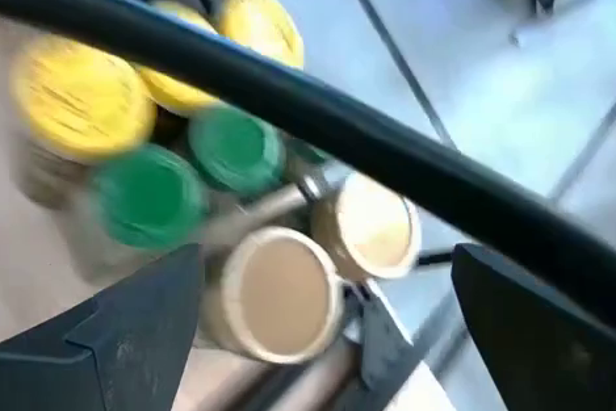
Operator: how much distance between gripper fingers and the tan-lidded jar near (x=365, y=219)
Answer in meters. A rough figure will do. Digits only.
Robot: 0.12
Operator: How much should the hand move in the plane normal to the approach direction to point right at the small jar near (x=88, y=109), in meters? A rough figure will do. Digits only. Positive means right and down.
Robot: (-0.09, -0.03)
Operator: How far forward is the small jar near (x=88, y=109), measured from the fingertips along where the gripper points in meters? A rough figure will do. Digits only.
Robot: 0.07
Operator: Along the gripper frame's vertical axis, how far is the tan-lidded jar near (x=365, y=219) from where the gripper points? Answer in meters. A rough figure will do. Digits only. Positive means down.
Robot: 0.04
